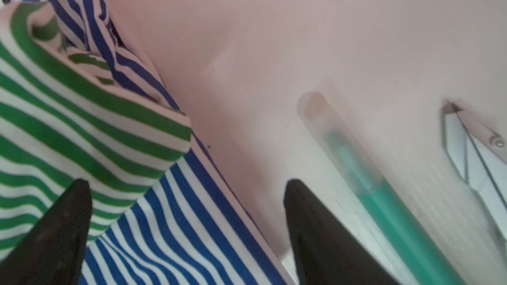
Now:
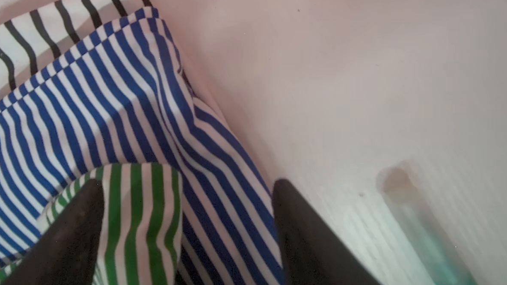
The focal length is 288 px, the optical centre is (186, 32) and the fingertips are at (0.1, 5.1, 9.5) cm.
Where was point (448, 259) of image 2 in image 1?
[363, 167]
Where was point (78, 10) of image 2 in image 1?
out of view
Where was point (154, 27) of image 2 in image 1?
out of view
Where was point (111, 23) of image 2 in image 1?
out of view
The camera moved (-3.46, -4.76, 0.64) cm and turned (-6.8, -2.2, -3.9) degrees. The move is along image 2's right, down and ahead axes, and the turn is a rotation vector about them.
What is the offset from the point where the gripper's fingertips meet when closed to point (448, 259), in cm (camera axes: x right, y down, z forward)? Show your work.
In image 1: (363, 167)
Lens distortion: small
Corrected for the turn = (363, 167) rotated by (6.8, 2.2, 3.9) degrees = (361, 141)
Shift in y = 141 - 259 = -118 px
Pixels from centre = 141 - 32 = 109 px
Depth = (focal length * move down - pixels from centre * move ahead) / shift = (288 * (-4.76) - 109 * 0.64) / (-118) = (-1370.88 - 69.76) / (-118) = -1440.64 / (-118) = 12.2 cm
Right of the camera: about 11.2 cm
Down from the camera: about 9.0 cm
Offset = (right, down, depth) - fingertips = (11.2, 9.0, 12.2) - (0.1, 5.1, 9.5) = (11.1, 3.9, 2.7) cm
Between the fingers? no
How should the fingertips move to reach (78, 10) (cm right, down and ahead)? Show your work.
In image 1: out of view, so can't triangulate
Depth by eye: about 18.1 cm
Right of the camera = (x - centre x) * depth / focal length = (78 - 186) * 18.1 / 288 = -6.8 cm
Down from the camera = (y - centre y) * depth / focal length = (10 - 32) * 18.1 / 288 = -1.4 cm
Offset = (right, down, depth) - fingertips = (-6.8, -1.4, 18.1) - (0.1, 5.1, 9.5) = (-6.9, -6.5, 8.6) cm
Between the fingers? no
